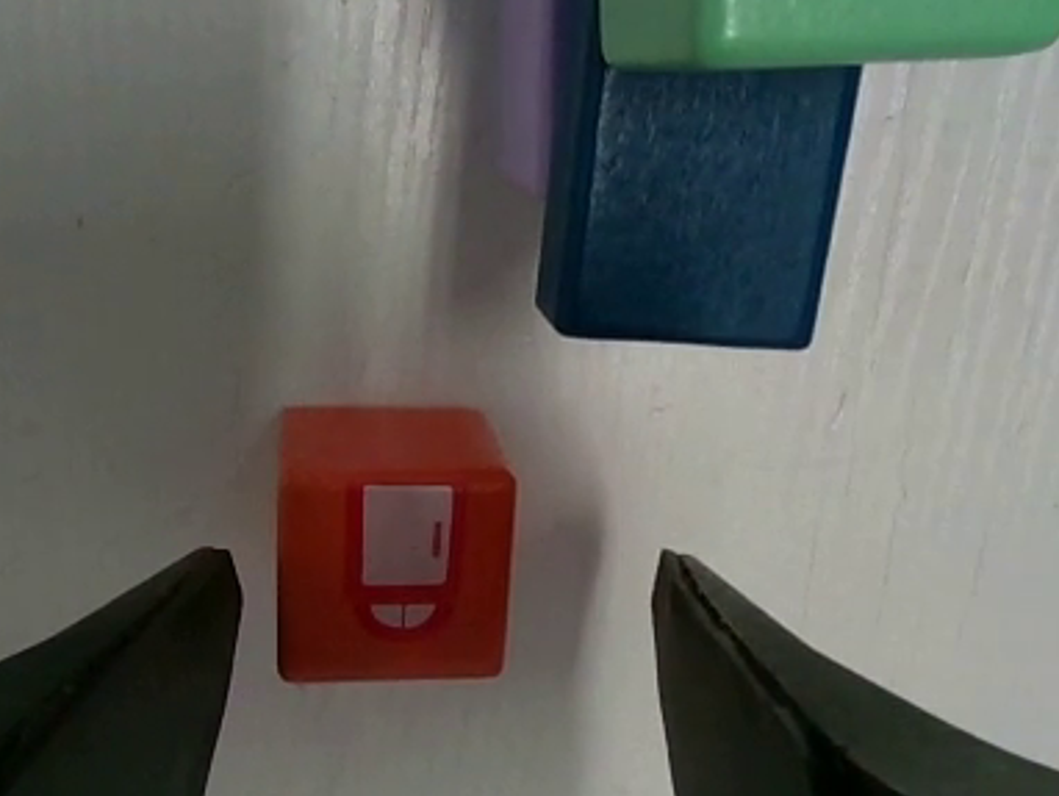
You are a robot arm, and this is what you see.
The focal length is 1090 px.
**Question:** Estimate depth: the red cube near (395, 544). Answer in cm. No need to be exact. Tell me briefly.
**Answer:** Seen from the camera, the red cube near (395, 544) lies at a depth of 14 centimetres.

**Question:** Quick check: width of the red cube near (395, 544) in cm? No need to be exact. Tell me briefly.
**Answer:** The span of the red cube near (395, 544) from edge to edge is 3 centimetres.

